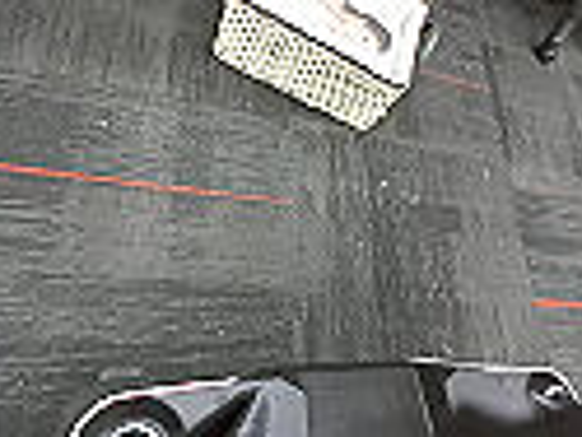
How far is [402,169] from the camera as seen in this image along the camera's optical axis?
3.237 feet

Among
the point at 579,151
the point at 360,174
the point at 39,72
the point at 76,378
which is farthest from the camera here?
the point at 579,151

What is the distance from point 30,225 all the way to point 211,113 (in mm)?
382

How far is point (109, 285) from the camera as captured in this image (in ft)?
2.270

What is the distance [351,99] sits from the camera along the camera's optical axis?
2.957ft

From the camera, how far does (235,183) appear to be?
830 millimetres

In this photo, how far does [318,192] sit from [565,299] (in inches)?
27.75

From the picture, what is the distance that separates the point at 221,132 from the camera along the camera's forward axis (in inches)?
33.90

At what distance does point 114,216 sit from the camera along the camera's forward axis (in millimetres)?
734

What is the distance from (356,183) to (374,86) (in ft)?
0.689

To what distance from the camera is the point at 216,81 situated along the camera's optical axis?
35.41 inches

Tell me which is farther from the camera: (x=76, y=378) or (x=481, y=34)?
(x=481, y=34)

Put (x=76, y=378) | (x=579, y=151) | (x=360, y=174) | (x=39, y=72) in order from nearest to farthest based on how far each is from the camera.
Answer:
(x=76, y=378) < (x=39, y=72) < (x=360, y=174) < (x=579, y=151)

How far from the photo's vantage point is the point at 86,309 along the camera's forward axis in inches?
26.38

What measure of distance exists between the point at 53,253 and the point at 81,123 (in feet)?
0.791

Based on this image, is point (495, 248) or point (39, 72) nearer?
point (39, 72)

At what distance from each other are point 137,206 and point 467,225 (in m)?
0.743

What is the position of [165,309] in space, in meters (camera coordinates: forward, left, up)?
(0.707, 0.208, -0.152)

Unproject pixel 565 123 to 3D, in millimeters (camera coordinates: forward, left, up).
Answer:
(1276, -877, 306)

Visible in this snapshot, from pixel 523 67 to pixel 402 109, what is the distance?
56.6 cm

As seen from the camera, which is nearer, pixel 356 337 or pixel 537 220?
pixel 356 337

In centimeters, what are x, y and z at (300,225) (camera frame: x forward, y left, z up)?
(84.5, -2.0, -1.4)

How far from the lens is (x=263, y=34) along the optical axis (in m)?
0.825
